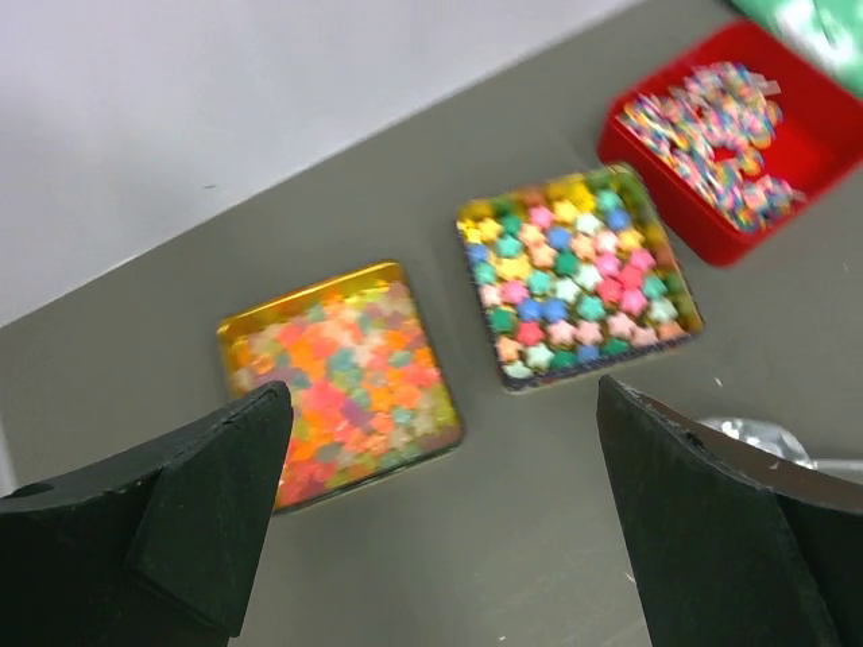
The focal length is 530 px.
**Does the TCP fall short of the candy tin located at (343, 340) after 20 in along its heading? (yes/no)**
no

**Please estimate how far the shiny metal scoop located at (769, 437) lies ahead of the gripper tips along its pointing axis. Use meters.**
0.117

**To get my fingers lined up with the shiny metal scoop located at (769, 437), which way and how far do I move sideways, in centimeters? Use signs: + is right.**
+25.7

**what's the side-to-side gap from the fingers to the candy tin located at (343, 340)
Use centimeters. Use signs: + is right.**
-8.9

